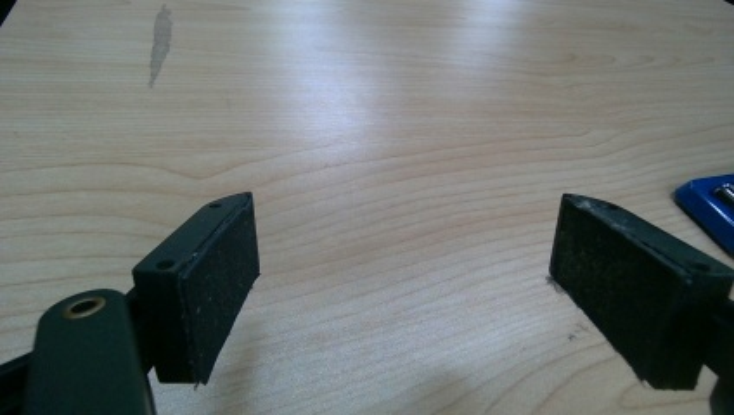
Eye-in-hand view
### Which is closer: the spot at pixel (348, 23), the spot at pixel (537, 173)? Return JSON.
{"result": "spot at pixel (537, 173)"}

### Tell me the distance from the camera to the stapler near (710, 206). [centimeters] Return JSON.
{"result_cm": 17.9}

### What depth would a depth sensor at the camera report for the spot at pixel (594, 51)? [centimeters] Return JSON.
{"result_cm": 32.0}

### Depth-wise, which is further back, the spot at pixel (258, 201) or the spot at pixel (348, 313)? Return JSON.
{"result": "spot at pixel (258, 201)"}

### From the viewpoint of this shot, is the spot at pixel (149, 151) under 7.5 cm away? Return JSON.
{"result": false}

